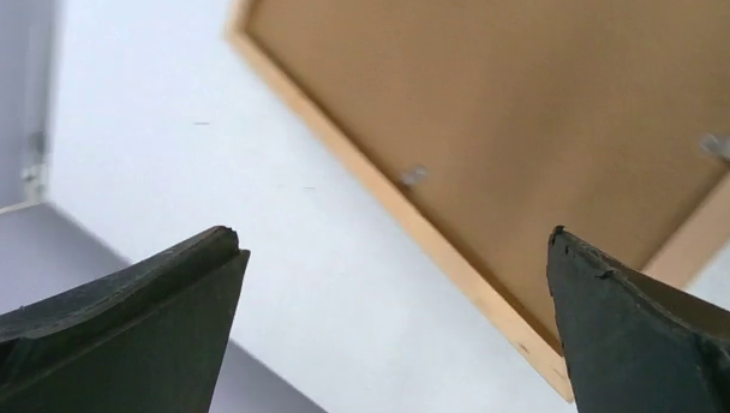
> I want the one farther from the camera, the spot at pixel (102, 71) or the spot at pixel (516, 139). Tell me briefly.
The spot at pixel (102, 71) is farther.
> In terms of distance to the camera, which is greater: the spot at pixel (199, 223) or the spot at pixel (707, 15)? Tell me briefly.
Farther: the spot at pixel (199, 223)
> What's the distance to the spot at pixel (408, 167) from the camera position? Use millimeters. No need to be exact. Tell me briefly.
About 375 mm from the camera.
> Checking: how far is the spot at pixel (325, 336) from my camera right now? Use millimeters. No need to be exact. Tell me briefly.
Roughly 465 mm.
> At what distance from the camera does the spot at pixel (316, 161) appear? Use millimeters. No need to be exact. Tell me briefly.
It's roughly 415 mm from the lens.
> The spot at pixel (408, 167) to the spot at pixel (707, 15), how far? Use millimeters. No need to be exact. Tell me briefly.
Somewhere around 205 mm.
